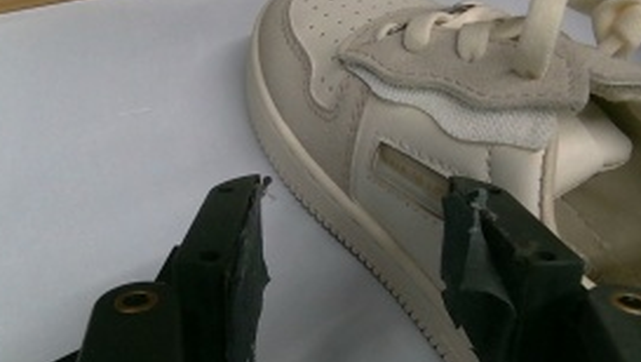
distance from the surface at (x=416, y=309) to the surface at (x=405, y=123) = 0.052 m
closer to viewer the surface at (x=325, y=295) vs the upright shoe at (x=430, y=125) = The upright shoe at (x=430, y=125)
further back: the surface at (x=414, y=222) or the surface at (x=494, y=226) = The surface at (x=414, y=222)
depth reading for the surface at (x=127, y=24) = 0.189 m
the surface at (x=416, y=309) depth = 0.138 m
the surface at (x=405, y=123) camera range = 0.121 m
